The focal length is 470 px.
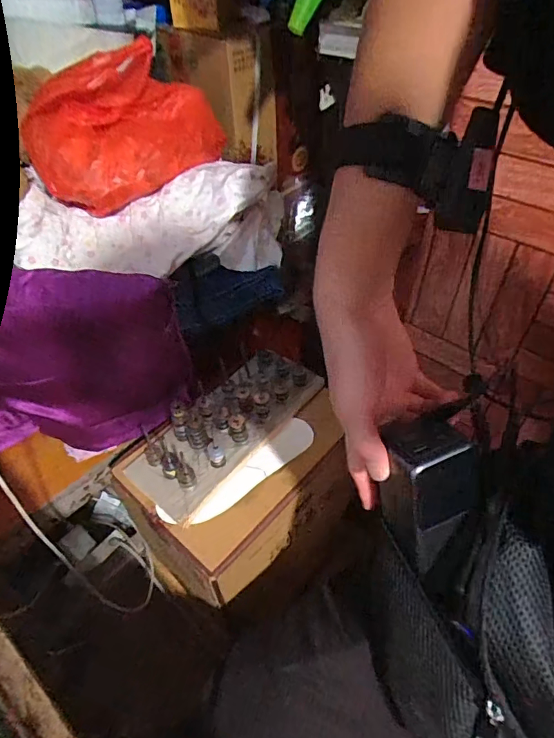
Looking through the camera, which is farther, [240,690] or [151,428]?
[151,428]

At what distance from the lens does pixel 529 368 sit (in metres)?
0.56

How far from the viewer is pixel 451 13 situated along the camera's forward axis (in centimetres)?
27.3

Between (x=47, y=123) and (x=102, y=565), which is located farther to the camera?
(x=102, y=565)

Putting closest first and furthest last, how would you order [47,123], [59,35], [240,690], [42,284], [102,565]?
[240,690] → [42,284] → [47,123] → [59,35] → [102,565]

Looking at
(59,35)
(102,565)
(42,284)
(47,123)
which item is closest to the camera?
(42,284)

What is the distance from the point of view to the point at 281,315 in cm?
102.8

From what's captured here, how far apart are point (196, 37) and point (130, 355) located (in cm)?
56.5

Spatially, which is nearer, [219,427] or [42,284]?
[42,284]

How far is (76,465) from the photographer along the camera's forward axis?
721mm

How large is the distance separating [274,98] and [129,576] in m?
0.92

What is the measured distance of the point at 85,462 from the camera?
28.39 inches

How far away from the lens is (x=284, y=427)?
0.66m

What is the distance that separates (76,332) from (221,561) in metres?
0.32

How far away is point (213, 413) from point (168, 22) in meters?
0.71

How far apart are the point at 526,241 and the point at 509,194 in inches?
2.07

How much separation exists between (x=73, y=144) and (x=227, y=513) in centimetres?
51.9

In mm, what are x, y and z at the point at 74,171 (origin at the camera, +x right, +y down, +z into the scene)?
(-267, -260, 621)

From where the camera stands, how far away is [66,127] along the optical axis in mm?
623

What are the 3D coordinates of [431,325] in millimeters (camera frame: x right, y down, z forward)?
(206, -58, 629)

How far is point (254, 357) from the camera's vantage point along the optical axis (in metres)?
0.71

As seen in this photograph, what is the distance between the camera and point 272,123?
867 mm

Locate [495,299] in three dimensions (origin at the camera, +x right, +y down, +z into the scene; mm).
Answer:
(258, -82, 556)
